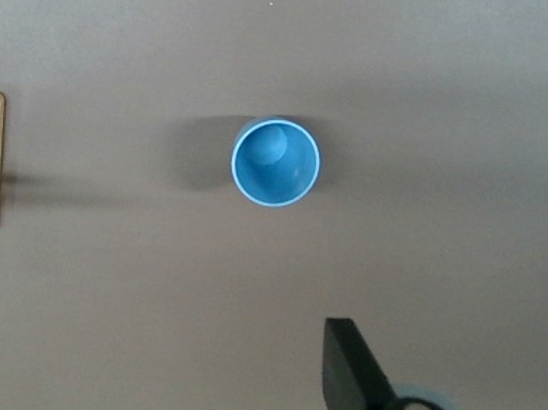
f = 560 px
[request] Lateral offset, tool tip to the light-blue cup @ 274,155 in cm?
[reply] Centering the tool tip on the light-blue cup @ 274,155 calls for a sideways translation of 9 centimetres right.
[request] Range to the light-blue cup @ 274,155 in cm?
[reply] The distance from the camera to the light-blue cup @ 274,155 is 60 centimetres.
